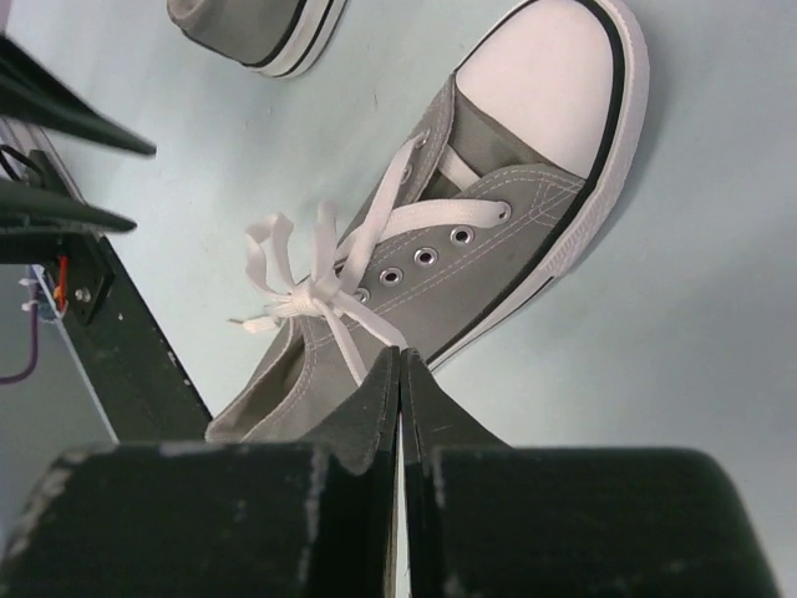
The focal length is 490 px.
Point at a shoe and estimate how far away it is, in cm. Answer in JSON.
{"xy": [504, 180], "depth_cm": 18.1}
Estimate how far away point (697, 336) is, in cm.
19.0
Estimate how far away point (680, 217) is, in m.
0.19
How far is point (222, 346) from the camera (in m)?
0.36
